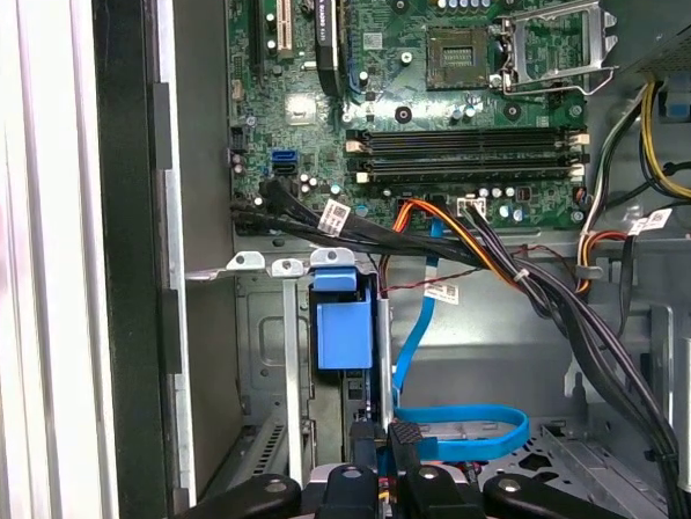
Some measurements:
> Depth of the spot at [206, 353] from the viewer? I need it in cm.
25.3cm
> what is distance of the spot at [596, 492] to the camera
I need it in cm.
24.2cm
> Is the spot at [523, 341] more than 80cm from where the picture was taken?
no
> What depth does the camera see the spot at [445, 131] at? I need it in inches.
12.3in
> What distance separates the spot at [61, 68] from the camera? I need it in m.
0.347m
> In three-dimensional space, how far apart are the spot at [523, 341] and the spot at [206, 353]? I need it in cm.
22.5cm
